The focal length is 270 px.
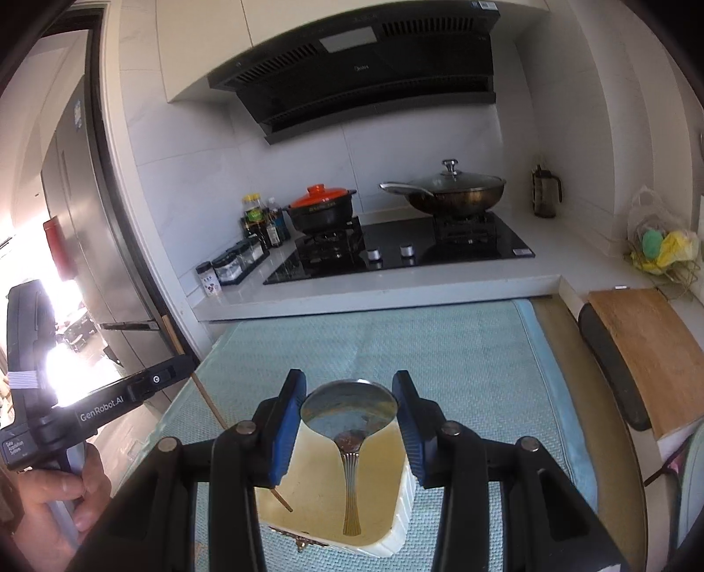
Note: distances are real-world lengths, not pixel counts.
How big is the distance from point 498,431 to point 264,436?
1.158 feet

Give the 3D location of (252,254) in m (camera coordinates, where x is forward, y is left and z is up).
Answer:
(0.956, 0.355, 0.185)

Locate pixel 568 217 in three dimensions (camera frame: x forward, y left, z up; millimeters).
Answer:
(658, -752, 296)

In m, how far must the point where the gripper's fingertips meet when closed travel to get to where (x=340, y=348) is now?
0.42

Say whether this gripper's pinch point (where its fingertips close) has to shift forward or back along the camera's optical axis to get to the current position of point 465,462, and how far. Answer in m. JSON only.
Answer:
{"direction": "back", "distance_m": 0.070}

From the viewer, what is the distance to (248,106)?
74.7cm

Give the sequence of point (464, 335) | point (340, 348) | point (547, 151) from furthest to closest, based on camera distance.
point (547, 151), point (340, 348), point (464, 335)

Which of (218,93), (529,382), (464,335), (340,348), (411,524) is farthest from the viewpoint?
(218,93)

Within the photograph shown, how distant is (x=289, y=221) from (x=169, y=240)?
1.890 ft

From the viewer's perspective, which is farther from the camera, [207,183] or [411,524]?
[207,183]

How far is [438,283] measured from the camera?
55.4 cm

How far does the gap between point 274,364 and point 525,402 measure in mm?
477

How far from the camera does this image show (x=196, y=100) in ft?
2.29

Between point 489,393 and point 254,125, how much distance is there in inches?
49.47

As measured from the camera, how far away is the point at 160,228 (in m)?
0.66

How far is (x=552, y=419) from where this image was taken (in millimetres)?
278

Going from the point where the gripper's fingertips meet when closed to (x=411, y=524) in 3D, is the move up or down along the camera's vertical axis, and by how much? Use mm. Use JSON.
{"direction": "down", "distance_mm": 219}

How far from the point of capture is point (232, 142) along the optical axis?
3.148ft

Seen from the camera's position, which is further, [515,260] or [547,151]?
[547,151]

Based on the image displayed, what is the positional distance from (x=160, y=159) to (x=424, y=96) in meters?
0.90

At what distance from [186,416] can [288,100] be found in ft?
3.30

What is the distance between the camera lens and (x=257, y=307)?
701 millimetres

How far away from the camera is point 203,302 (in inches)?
31.22

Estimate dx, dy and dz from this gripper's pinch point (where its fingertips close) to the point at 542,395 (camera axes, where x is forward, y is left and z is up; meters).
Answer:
(0.189, -0.297, -0.103)

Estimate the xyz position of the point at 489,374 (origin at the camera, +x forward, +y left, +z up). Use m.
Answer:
(0.390, -0.232, -0.115)

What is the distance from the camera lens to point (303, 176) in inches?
40.99

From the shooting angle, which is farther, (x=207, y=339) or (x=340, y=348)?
(x=207, y=339)
